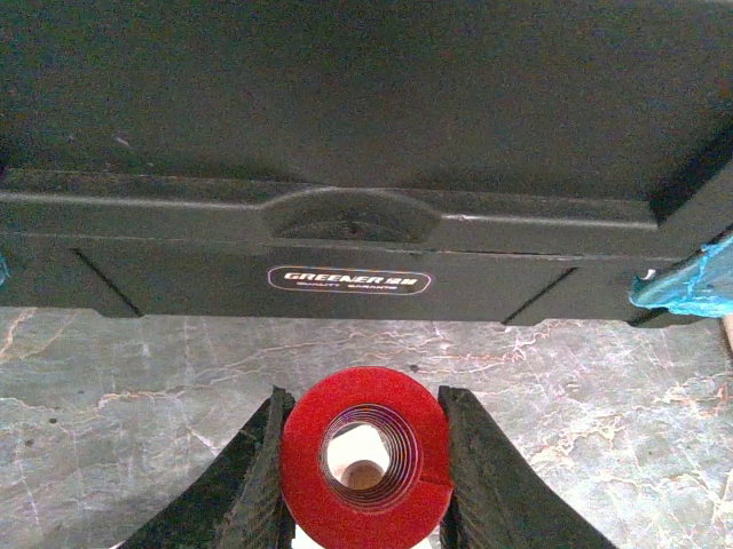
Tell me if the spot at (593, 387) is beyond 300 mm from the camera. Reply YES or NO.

NO

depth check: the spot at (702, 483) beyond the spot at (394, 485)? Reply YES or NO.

YES

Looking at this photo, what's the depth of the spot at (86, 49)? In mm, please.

~80 mm

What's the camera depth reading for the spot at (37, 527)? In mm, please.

~161 mm

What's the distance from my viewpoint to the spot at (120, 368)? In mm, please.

~190 mm

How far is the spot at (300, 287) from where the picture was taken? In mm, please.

~172 mm

